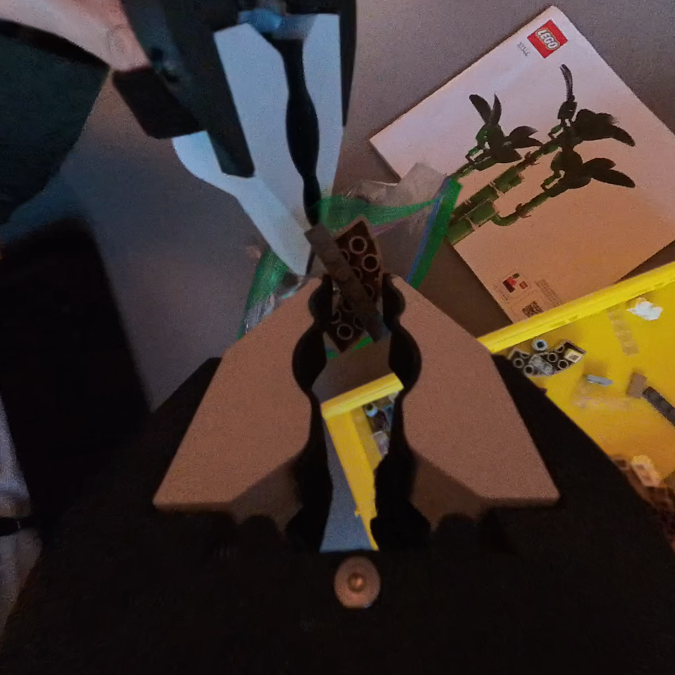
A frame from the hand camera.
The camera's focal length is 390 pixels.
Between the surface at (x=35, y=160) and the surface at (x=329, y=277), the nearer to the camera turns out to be the surface at (x=329, y=277).
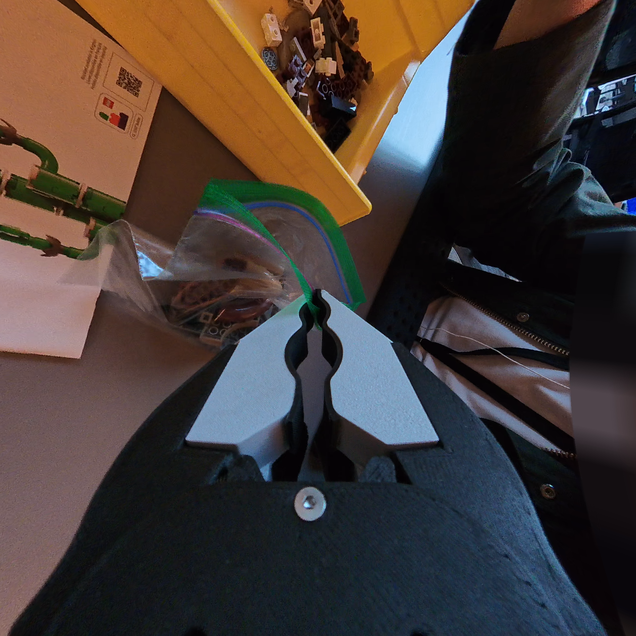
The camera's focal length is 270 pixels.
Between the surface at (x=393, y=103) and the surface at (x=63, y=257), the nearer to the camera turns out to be the surface at (x=63, y=257).
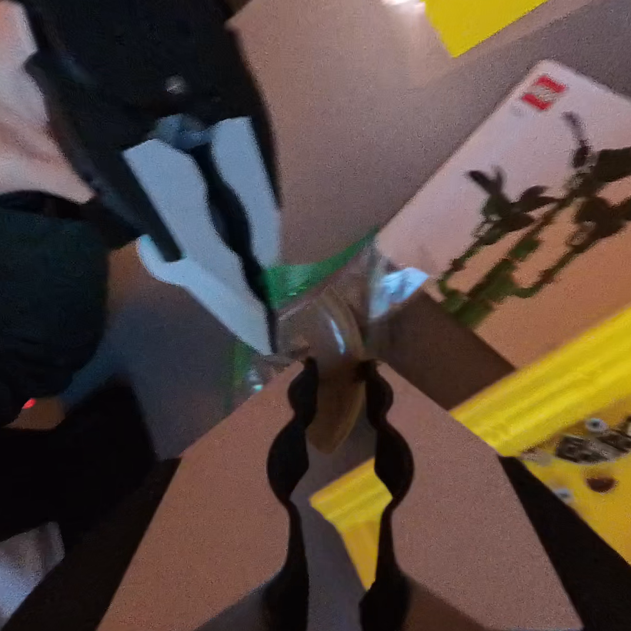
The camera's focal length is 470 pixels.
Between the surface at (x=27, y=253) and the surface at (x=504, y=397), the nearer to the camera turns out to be the surface at (x=504, y=397).
